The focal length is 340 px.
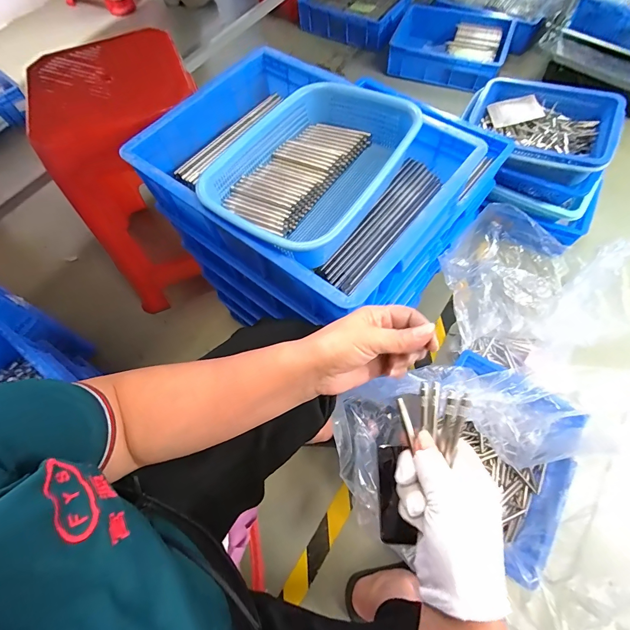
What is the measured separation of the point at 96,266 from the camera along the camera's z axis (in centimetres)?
101.2

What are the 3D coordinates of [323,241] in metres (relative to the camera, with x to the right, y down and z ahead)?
(0.009, -0.079, 0.371)

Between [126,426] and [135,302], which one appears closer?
[126,426]

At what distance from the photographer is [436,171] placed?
507 millimetres

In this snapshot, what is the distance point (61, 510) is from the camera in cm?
19.2

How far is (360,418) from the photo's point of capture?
700 millimetres

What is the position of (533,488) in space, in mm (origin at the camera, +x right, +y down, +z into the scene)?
(428, 340, 670)

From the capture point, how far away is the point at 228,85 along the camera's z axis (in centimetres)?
54.2

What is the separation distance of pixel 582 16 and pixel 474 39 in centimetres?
34.7

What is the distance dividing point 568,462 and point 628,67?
1.224m

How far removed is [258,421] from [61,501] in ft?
0.541

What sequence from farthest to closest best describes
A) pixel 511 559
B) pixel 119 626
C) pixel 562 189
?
pixel 562 189
pixel 511 559
pixel 119 626

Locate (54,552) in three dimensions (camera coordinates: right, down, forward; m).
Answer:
(-0.135, 0.123, 0.177)

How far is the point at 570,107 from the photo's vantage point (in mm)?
834

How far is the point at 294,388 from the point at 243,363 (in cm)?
5.4

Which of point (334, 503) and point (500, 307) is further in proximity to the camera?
point (500, 307)

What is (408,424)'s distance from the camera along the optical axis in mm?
304

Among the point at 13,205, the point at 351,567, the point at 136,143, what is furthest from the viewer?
the point at 13,205

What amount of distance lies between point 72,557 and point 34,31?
233.3cm

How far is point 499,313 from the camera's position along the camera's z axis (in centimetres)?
83.4

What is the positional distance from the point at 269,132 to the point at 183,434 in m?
0.420

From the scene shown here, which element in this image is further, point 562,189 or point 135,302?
point 135,302

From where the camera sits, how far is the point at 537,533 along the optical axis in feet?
1.928
